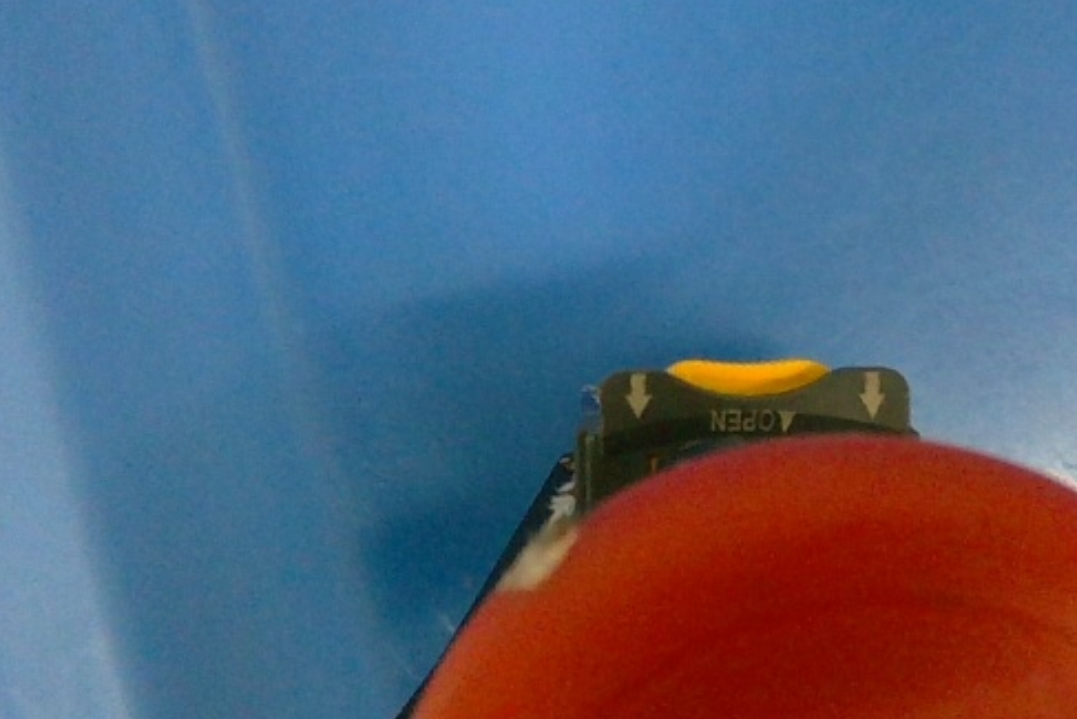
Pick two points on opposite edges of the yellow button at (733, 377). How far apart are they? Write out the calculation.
Actual span ≈ 1.4 cm
Endpoints: (680, 379), (821, 376)
Span in the image = √((821 − 680)² + (379 − 376)²) = 141 px
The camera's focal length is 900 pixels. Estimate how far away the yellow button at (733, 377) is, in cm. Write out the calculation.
Depth = focal length × actual span ÷ span in the image = 900 × 1.4 ÷ 141 = 8.9 cm
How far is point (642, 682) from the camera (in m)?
0.054
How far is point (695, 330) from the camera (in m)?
0.126
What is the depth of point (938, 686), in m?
0.067
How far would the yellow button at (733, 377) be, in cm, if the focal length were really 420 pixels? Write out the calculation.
Depth = focal length × actual span ÷ span in the image = 420 × 1.4 ÷ 141 = 4.2 cm
